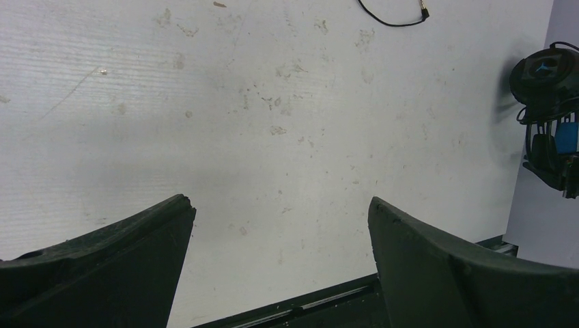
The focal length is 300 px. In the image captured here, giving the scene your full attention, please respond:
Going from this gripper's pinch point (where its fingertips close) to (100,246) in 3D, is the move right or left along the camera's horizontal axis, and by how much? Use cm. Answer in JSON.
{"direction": "left", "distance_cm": 4.7}

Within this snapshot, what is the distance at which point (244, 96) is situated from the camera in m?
0.316

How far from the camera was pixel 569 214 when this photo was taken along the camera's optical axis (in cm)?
64.4

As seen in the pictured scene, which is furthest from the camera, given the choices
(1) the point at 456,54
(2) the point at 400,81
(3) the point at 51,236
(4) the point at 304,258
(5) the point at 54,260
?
(1) the point at 456,54

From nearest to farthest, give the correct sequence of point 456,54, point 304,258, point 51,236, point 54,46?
1. point 54,46
2. point 51,236
3. point 304,258
4. point 456,54

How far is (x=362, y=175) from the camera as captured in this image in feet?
1.396

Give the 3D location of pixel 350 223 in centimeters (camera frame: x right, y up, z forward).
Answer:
(9.2, -8.1, 43.2)

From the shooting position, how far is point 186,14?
273 millimetres

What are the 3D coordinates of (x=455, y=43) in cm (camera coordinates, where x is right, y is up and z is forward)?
(27.4, 20.3, 47.7)

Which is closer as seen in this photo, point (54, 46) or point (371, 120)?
point (54, 46)

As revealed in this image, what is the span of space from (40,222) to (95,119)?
0.098 metres

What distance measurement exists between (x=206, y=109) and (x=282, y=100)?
88 mm

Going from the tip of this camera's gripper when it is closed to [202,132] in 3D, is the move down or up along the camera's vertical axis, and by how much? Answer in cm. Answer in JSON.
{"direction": "up", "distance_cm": 5.2}

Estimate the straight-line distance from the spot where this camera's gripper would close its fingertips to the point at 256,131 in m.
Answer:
0.192

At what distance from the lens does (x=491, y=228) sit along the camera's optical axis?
0.664m

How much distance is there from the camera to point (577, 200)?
0.632m

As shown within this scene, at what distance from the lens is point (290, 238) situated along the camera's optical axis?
0.382 metres

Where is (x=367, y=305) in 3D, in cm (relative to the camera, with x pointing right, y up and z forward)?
(13.2, -22.6, 48.5)

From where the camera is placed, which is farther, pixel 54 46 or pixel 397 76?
pixel 397 76

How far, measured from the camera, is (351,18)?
1.202ft

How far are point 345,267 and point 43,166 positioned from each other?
385 mm

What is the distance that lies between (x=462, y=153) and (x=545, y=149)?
15.5cm

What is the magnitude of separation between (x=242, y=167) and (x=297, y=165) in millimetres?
72

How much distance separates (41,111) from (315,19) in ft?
0.930

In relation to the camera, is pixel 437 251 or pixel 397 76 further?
pixel 397 76

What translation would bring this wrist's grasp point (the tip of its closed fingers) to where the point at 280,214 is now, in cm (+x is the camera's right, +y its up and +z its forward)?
(-0.4, -4.1, 21.8)

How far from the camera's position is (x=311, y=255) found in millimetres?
406
